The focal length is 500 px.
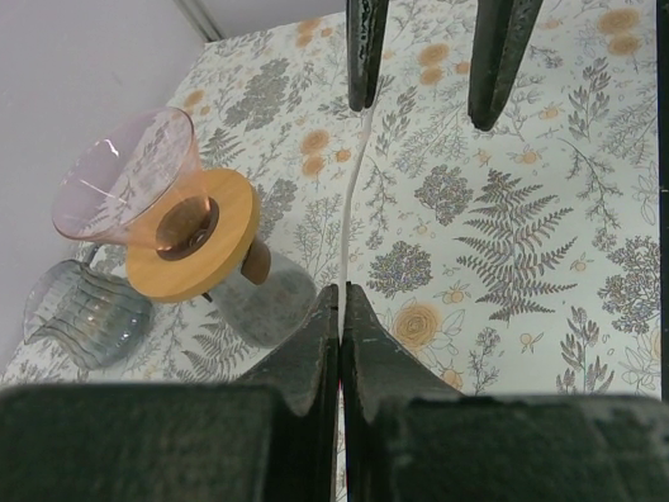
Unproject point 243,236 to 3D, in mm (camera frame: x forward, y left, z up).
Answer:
(359, 65, 11)

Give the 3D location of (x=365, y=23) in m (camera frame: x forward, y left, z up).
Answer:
(0.092, -0.006, 0.043)

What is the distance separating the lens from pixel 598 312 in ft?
1.19

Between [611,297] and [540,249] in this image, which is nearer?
[611,297]

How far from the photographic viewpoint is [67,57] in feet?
2.31

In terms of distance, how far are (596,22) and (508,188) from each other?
23.1cm

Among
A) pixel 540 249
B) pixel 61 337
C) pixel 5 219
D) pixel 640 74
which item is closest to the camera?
pixel 540 249

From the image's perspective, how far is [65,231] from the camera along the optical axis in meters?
0.32

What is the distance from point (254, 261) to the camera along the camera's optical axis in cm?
40.1

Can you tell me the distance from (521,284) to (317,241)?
212mm

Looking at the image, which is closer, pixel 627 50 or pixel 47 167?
pixel 627 50

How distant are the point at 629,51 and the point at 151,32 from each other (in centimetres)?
71.4

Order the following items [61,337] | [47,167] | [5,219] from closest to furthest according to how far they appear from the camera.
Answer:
[61,337]
[5,219]
[47,167]

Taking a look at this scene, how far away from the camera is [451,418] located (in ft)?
0.11

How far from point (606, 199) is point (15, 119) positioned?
70.0 centimetres

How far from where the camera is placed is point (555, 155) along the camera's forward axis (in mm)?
449

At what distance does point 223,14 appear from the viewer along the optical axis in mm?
892

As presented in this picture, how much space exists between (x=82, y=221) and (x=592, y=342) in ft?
1.20

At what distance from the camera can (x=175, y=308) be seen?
0.56 m

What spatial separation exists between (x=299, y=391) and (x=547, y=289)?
35.8 cm

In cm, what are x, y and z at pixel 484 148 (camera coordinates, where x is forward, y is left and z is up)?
(48.9, -15.0, 10.2)

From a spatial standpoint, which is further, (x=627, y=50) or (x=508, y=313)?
(x=627, y=50)

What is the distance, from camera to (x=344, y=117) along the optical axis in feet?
2.00
